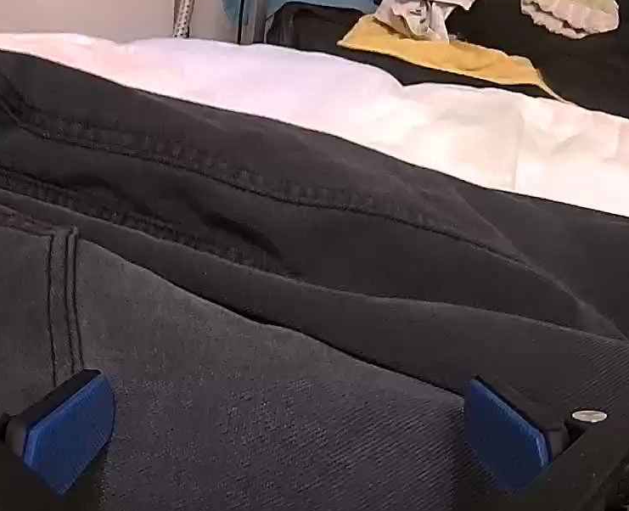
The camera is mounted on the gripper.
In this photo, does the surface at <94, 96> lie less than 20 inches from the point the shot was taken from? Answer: Yes.
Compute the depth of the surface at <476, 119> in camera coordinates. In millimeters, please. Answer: 433 millimeters.
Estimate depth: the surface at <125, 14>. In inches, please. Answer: 55.5 inches.
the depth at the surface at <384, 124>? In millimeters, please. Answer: 398 millimeters.
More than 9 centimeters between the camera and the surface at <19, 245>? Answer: Yes.
